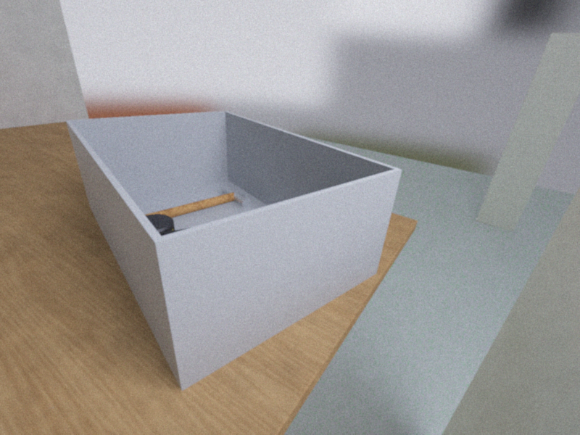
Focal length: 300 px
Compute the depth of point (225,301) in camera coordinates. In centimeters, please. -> 35.8 centimetres
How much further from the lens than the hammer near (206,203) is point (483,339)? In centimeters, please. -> 88.1 centimetres
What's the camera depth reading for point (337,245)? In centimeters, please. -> 46.9 centimetres
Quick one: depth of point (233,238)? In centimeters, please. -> 32.7 centimetres
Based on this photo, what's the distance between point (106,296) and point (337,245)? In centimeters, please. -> 39.7 centimetres
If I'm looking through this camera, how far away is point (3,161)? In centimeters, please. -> 102.9 centimetres
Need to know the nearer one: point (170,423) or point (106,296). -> Point (170,423)
